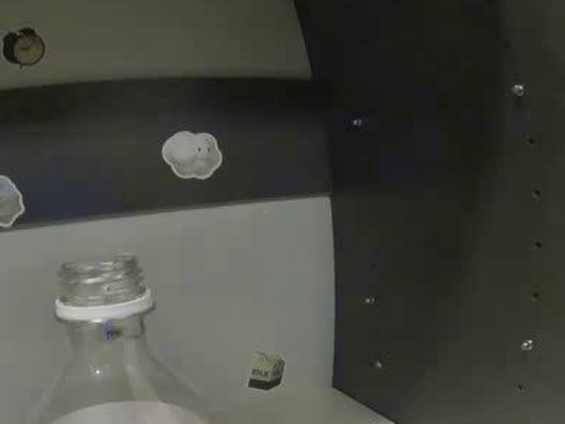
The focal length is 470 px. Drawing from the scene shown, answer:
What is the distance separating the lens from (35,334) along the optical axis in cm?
29.2

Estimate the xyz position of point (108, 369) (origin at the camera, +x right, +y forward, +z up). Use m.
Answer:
(-0.049, 0.120, -0.052)

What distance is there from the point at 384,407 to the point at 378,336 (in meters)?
0.067

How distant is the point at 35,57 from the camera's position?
0.985ft

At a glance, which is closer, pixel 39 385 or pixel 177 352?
pixel 39 385

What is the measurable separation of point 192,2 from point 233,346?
1.086ft

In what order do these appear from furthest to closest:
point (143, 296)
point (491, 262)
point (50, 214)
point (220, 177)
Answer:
point (220, 177)
point (50, 214)
point (491, 262)
point (143, 296)

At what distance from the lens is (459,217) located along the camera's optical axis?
0.937 feet

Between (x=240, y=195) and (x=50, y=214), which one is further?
(x=240, y=195)

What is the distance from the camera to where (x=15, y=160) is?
0.956ft

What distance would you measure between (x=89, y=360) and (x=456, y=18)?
11.47 inches

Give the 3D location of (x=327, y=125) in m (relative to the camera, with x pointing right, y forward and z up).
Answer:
(0.043, 0.404, 0.085)

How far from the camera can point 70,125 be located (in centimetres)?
31.1

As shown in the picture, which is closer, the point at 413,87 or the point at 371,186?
the point at 413,87

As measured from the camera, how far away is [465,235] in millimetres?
281

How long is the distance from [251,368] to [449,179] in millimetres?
231

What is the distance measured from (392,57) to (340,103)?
76 mm

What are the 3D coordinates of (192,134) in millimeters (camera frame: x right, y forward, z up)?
(-67, 352, 69)

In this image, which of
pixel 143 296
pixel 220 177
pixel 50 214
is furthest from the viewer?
pixel 220 177

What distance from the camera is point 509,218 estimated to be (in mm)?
250

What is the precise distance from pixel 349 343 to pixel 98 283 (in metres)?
0.311

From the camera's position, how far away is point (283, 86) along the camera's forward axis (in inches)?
15.47

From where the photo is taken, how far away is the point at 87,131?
12.45 inches
